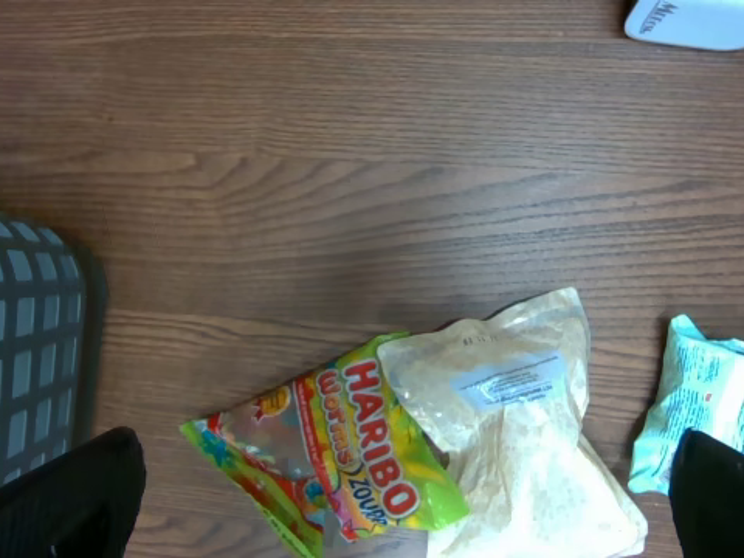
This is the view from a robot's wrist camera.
Prompt: Under 33 cm from my fingertips to the candy bag at (318,447)? (Y/N)
Response: Y

Prompt: am I lined up on the pale pouch at (487,377) to within 5 cm
(Y/N)
Response: N

Prompt: How much reach is still needed along the approach axis to get level with the pale blue plastic packet at (726,377)? Give it in centimeters. Tell me briefly.
Response: 19.1 cm ahead.

Prompt: How far forward along the tool axis does the pale pouch at (487,377) sit relative to the gripper's fingertips? Give it in centimeters. Tell me briefly.
Response: Still 19.0 cm.

Prompt: Which direction, left or right, aligns the end effector with the pale blue plastic packet at (726,377)? Answer in a sentence.
Response: I'd say right.

